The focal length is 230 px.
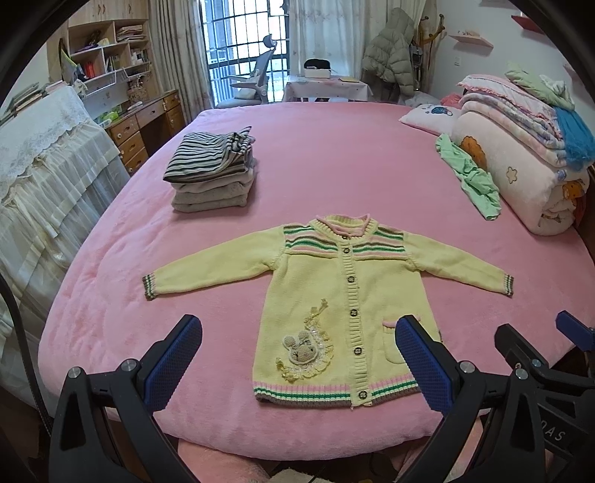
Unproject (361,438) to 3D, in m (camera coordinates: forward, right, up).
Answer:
(0.240, 0.094, -0.268)

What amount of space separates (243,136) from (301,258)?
355 mm

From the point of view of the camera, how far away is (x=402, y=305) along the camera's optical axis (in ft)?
1.264

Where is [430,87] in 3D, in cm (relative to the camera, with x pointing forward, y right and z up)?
(171.9, 149.4, 184.2)

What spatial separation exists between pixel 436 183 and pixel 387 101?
1.920 m

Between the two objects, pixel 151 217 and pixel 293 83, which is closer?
pixel 151 217

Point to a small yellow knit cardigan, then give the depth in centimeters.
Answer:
[334,290], 41.1 centimeters

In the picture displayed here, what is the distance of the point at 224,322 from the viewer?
377mm

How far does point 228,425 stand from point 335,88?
2053 millimetres

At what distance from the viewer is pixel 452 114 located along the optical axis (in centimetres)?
90.1

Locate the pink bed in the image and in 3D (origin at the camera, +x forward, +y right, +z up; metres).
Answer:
(334,148), at (0.820, 0.149, 0.406)

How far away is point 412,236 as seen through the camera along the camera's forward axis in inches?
19.44

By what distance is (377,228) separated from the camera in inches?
19.93

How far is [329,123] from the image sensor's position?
1.015 m

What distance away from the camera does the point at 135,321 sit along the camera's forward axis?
36.4 cm

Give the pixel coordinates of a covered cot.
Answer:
(44,178)

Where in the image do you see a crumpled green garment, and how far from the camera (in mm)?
(468, 174), 668 mm

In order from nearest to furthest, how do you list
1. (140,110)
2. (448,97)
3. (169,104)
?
(448,97) < (140,110) < (169,104)

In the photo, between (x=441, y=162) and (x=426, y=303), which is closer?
(x=426, y=303)

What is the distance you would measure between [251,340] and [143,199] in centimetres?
61.0

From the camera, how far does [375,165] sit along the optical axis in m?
0.736
